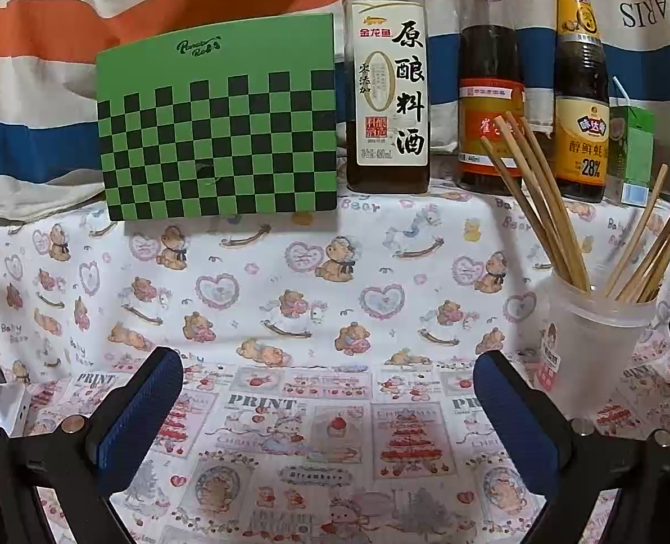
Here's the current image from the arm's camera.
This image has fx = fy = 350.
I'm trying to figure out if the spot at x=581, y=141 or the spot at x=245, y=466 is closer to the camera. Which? spot at x=245, y=466
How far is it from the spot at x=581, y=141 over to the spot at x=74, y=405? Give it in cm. 53.0
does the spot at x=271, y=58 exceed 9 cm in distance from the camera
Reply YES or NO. YES
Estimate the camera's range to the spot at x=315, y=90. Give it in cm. 19.2
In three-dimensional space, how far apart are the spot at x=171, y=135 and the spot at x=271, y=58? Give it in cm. 8.4
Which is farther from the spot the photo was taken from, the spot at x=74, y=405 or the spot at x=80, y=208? spot at x=80, y=208
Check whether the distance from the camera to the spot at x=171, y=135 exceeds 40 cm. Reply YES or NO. NO
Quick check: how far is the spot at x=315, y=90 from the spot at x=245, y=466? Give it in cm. 24.3
